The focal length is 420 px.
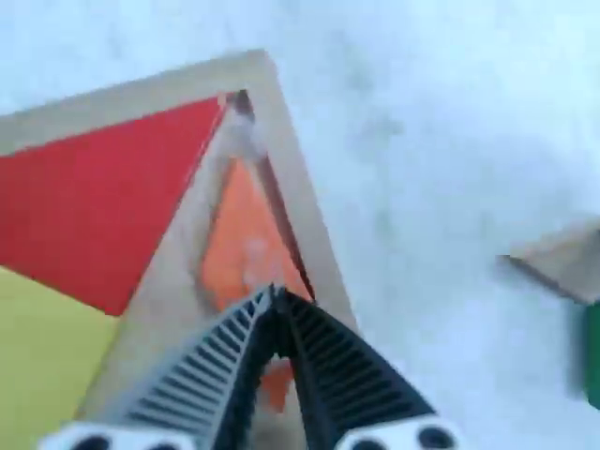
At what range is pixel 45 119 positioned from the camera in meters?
0.113

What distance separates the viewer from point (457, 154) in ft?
0.438

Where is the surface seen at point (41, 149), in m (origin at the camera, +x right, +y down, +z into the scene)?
(-0.068, -0.020, 0.112)

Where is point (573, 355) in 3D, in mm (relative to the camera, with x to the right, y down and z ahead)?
(92, 44, 143)

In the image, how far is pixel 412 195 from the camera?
132 millimetres

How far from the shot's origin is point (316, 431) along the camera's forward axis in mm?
84

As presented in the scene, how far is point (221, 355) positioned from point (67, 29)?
9.7cm

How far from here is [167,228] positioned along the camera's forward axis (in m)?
0.120

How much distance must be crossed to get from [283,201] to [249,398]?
2.17 inches

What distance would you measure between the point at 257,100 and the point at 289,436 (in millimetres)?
101

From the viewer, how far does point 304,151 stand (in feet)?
0.417

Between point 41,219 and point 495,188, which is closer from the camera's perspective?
point 41,219

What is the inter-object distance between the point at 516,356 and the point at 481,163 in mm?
64

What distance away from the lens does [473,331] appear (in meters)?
0.138

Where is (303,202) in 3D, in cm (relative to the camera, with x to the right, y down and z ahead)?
(0.1, -0.7, 12.7)

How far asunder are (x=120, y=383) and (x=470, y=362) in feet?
0.354

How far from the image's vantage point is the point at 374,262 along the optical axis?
132 mm

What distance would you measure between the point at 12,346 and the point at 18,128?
0.190 ft

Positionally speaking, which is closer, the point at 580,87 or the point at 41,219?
the point at 41,219

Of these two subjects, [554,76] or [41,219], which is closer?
[41,219]

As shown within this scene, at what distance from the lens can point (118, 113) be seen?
116 millimetres
